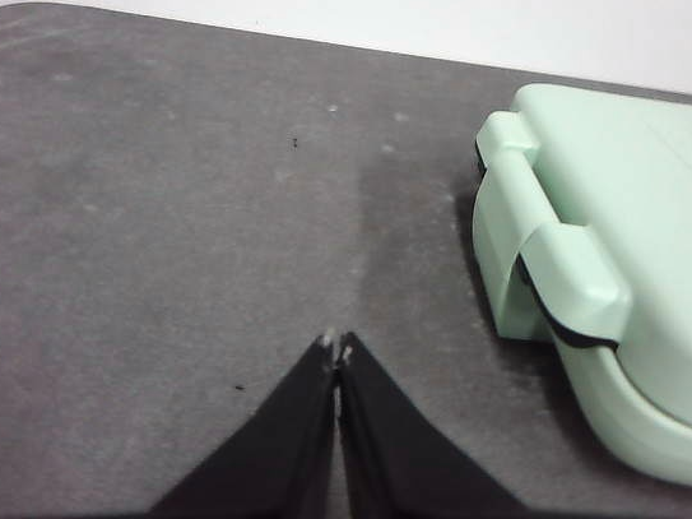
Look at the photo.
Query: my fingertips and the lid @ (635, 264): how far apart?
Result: 15.3 centimeters.
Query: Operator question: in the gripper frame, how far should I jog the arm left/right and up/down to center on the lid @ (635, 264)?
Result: 11.4 centimeters right / 2.6 centimeters down.
